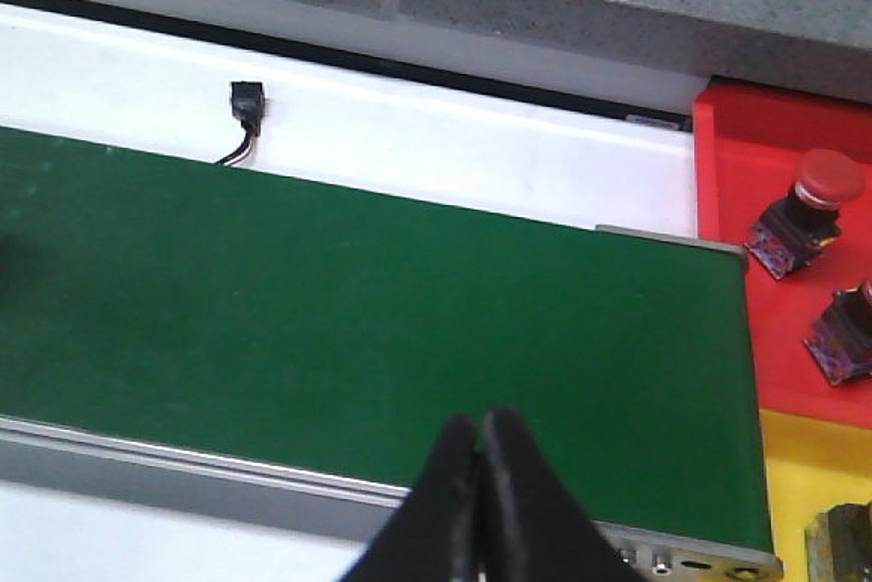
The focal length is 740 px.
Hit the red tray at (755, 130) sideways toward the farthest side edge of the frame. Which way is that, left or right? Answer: Left.
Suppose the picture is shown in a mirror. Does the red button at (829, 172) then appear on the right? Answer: No.
